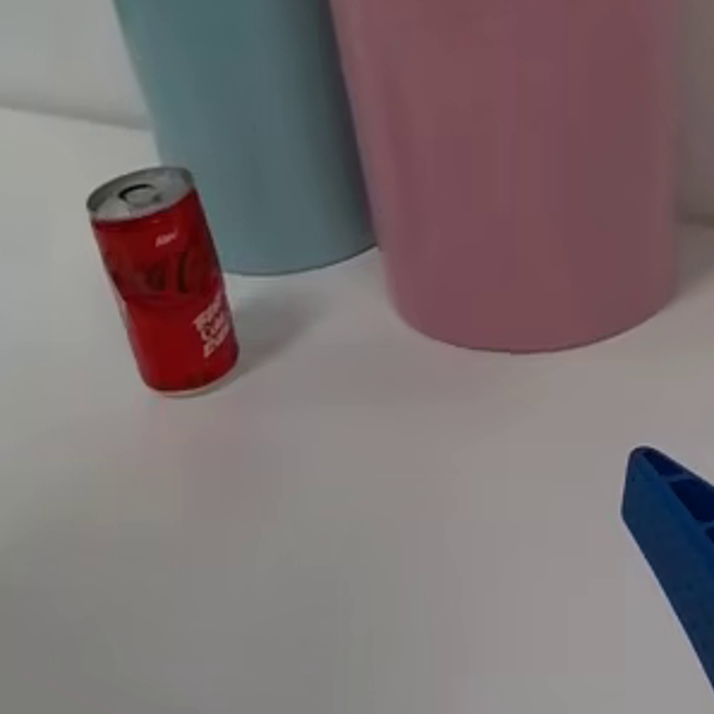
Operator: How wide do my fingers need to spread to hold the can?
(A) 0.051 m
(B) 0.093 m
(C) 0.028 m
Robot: A
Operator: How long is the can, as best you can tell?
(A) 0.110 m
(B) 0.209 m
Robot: A
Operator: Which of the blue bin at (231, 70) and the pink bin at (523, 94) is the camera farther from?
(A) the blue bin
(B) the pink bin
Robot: A
